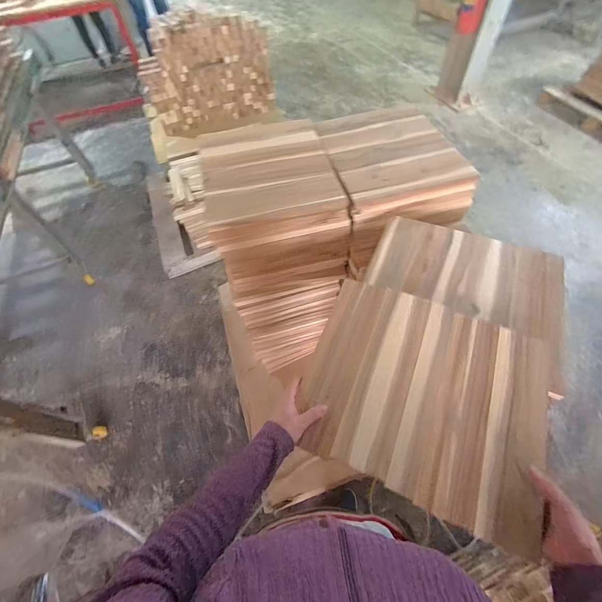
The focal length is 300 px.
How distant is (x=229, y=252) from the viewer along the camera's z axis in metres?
0.826

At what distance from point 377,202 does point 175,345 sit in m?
1.281

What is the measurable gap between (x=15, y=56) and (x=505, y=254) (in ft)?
9.235

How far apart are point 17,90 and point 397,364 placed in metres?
2.692

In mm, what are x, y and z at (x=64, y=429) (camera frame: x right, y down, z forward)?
(-937, 511, 1196)

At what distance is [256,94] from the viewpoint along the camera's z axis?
2.436 metres

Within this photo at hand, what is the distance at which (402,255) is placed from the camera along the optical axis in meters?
0.717

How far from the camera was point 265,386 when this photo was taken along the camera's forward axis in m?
1.351

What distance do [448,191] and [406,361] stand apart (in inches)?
19.60

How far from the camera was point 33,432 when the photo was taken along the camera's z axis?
1.107 m

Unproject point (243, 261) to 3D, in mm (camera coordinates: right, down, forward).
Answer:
(-166, -112, 863)

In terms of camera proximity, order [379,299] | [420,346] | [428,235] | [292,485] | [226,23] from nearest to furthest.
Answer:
[420,346] → [379,299] → [428,235] → [292,485] → [226,23]

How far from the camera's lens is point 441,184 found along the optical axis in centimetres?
78.3

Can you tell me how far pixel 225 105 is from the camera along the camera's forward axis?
2.459m

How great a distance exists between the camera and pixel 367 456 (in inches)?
19.20

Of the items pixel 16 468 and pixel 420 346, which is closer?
pixel 420 346

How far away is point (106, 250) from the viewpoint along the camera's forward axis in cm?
202.7

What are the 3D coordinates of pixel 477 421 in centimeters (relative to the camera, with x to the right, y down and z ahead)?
(29.1, 19.9, 49.8)

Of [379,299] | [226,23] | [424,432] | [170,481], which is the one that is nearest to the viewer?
[424,432]

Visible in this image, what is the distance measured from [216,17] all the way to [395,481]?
290.2 centimetres

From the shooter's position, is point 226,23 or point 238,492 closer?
point 238,492

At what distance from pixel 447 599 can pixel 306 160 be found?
86.4 cm

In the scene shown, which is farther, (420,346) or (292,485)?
(292,485)
